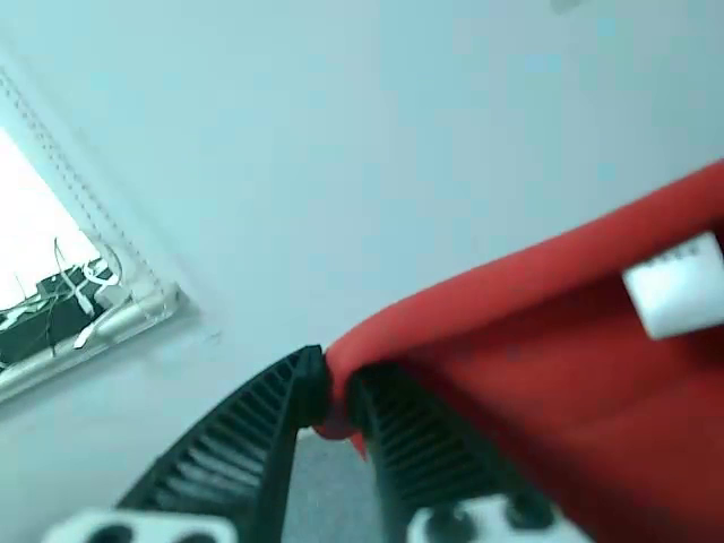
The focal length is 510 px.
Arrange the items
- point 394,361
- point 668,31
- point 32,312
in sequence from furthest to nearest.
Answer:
point 32,312 > point 668,31 > point 394,361

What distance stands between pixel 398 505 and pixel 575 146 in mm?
528

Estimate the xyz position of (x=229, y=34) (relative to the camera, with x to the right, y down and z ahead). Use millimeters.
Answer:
(-126, -227, 490)

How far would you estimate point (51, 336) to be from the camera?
0.582 meters

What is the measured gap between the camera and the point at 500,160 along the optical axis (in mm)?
534

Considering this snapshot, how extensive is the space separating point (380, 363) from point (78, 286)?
554 millimetres

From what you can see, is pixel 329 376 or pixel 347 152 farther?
pixel 347 152

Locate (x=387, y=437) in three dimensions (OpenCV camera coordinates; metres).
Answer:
(0.005, 0.031, 0.096)

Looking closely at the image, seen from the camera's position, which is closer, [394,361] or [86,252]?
[394,361]

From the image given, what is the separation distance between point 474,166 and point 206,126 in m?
0.277

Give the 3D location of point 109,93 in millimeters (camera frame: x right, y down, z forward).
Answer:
(-248, -176, 504)

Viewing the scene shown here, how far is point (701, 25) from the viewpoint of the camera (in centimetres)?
49.8

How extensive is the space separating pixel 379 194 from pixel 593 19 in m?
0.263

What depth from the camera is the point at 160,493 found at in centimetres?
8.1

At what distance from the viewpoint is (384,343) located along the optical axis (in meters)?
0.125

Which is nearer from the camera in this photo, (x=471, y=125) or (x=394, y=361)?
(x=394, y=361)

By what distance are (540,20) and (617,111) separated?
12.1cm

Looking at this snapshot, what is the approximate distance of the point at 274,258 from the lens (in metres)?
0.562

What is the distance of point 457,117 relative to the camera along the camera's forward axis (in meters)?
0.519

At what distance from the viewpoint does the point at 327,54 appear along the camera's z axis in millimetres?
497

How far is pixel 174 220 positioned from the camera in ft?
1.789

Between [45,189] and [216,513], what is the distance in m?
0.583

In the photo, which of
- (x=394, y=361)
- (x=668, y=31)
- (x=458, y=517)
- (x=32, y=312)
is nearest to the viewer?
(x=458, y=517)
